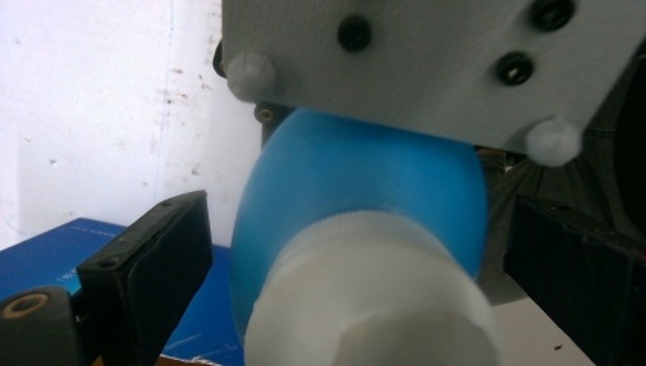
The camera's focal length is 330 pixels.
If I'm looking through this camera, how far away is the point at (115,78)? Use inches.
13.1in.

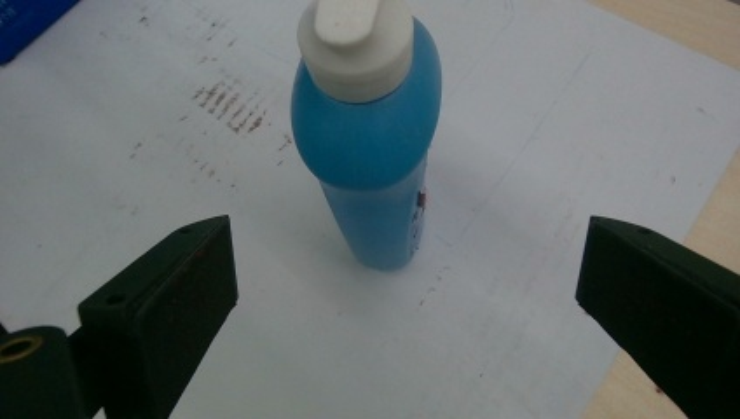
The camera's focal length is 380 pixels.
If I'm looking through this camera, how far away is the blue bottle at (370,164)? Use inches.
4.8in.

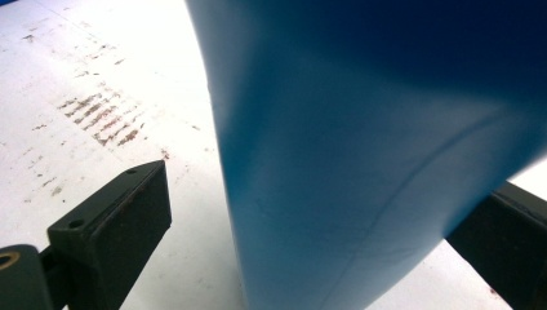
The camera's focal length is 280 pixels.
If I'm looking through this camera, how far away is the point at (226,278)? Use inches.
5.9in.

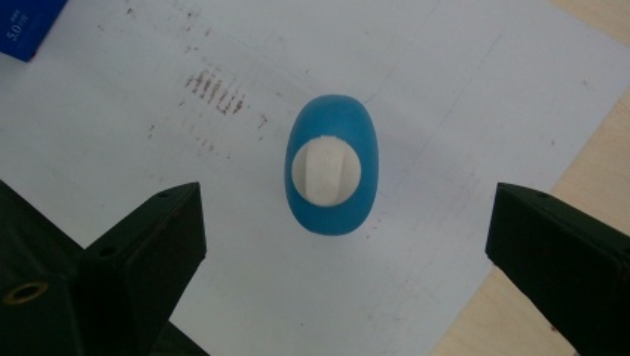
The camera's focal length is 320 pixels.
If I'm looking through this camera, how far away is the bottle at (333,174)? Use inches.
5.6in.

